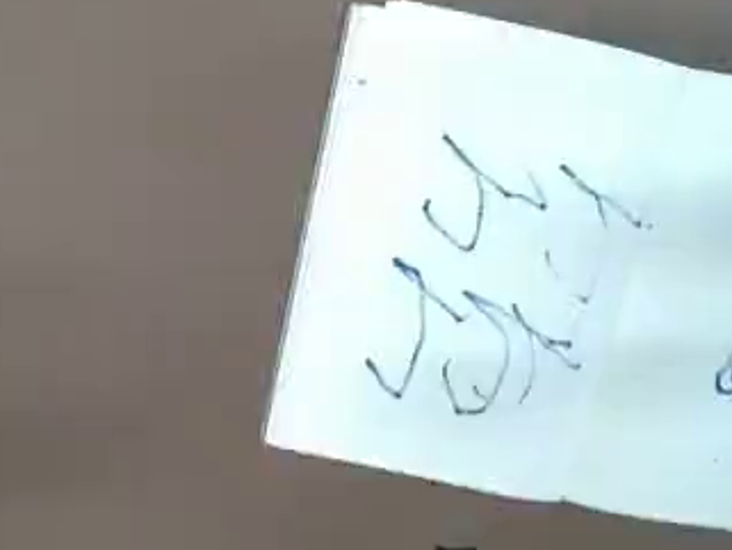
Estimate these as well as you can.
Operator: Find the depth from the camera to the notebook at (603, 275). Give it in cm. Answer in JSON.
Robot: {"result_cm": 43}
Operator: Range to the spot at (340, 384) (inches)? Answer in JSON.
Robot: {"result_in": 17}
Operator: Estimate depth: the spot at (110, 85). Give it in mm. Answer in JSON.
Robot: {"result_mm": 391}
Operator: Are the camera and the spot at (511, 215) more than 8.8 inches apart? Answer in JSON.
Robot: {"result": true}
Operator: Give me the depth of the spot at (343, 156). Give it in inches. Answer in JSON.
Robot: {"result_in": 16}
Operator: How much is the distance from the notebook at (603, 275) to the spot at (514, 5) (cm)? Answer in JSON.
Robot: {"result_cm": 13}
